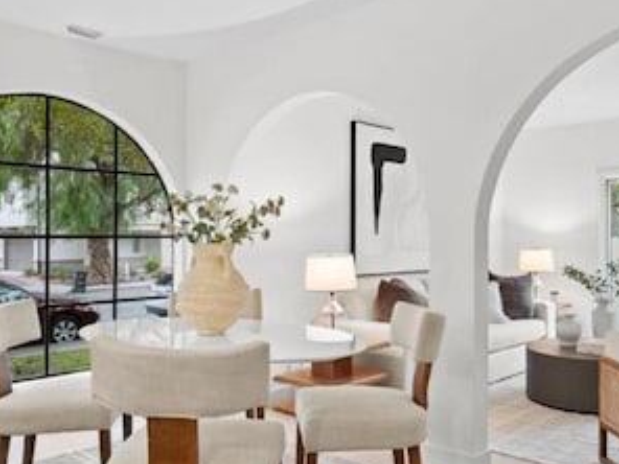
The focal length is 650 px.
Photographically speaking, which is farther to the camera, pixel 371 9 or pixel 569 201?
pixel 569 201

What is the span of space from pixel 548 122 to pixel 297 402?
5.37 metres

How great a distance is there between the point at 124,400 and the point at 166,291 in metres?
3.28

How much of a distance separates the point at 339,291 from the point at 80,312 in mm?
1881

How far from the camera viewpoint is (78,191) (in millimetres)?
4893

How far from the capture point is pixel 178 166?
203 inches

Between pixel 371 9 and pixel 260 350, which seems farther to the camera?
pixel 371 9

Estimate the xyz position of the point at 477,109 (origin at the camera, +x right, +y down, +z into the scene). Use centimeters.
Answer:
(85, -62, 318)

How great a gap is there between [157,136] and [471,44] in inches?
106

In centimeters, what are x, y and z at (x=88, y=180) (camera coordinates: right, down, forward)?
(-159, -38, 495)

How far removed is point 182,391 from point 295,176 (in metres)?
3.50

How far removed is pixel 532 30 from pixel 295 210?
2.70m

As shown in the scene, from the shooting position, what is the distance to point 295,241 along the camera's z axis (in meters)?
5.28

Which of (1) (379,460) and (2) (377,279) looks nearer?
(1) (379,460)

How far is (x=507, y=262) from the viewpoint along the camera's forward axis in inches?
304

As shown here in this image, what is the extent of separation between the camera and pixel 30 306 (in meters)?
3.41

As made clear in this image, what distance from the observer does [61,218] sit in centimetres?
480

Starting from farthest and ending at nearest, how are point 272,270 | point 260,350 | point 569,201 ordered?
1. point 569,201
2. point 272,270
3. point 260,350

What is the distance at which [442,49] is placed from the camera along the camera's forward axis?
11.0 ft

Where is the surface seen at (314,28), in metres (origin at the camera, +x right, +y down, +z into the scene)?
(0.05, -1.29, 4.10)

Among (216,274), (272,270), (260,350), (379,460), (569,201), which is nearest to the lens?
(260,350)

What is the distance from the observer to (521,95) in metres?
3.00

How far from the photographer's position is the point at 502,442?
12.6 ft
